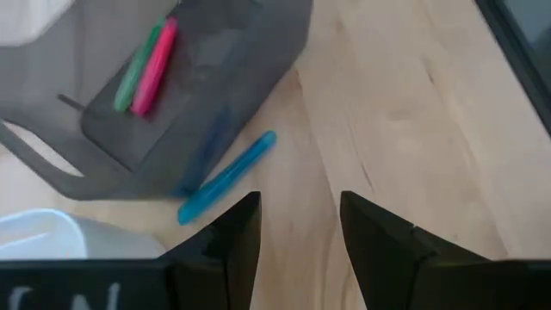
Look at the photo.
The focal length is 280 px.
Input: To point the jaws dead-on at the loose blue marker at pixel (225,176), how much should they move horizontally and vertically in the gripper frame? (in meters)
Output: The gripper should go 0.046 meters to the left and 0.023 meters down.
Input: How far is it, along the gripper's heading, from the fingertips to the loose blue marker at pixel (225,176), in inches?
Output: 3.2 inches.
